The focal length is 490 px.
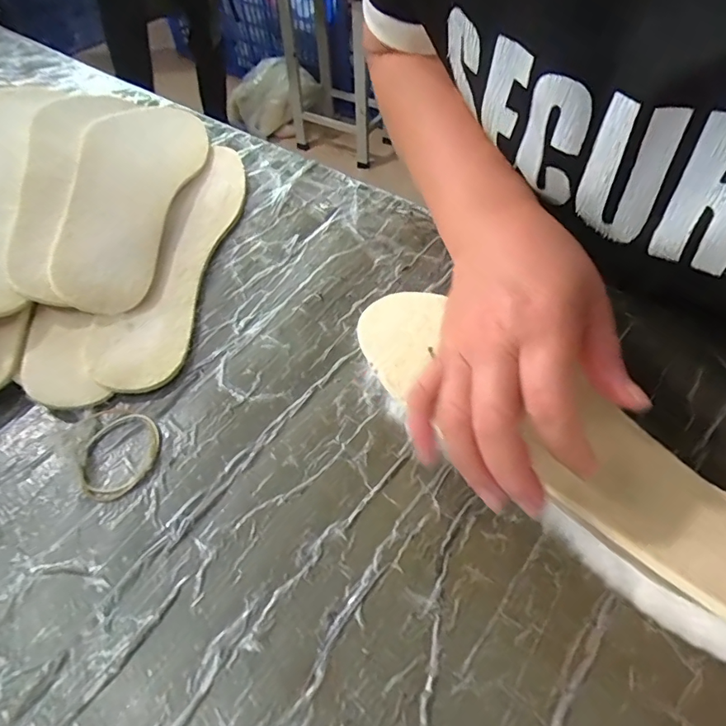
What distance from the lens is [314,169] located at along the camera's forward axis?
45.7 cm

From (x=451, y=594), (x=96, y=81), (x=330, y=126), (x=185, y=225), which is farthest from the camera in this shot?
(x=330, y=126)

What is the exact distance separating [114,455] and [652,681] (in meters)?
0.310

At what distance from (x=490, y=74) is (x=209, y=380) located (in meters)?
0.246

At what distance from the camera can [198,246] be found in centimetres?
39.1

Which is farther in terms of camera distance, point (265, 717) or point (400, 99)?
point (400, 99)

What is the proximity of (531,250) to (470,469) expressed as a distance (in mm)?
107

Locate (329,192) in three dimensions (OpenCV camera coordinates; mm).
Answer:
(-30, -153, 435)

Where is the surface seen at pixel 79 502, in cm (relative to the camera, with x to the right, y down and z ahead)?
(-16.3, 8.1, 28.0)

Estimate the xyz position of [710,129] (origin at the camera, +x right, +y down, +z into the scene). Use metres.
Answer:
(0.141, -0.094, 0.197)

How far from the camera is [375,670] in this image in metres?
0.233

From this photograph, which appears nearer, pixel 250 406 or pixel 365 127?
pixel 250 406

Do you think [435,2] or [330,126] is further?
[330,126]

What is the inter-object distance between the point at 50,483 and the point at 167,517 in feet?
0.248

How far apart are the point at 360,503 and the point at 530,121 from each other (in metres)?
0.221

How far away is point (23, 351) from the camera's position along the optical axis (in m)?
0.327

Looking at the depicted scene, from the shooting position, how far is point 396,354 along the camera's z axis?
0.309m

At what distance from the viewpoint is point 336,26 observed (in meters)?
1.829

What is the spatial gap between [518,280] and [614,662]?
186 mm

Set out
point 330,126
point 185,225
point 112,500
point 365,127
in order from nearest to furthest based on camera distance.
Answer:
1. point 112,500
2. point 185,225
3. point 365,127
4. point 330,126

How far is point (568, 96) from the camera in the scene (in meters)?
0.217

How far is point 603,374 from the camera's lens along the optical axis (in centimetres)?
22.2

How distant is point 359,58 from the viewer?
4.876 feet
